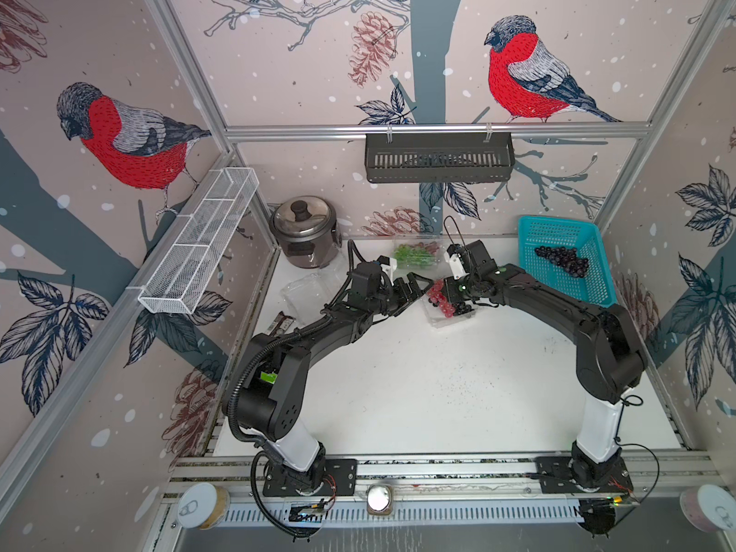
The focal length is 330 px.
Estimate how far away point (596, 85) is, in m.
0.883
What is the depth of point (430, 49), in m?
0.831
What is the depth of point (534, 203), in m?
1.178
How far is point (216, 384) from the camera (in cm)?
94.0
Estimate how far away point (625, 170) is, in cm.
104.2
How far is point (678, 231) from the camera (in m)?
0.838
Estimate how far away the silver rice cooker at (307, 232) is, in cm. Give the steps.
Real size ≈ 18.9 cm
Opposite edges: (277, 240), (337, 223)
Apparent size = √((337 - 277)² + (240 - 223)²) = 62 px
Depth = focal length · real size / apparent size = 330 · 18.9 / 62 = 100.6 cm
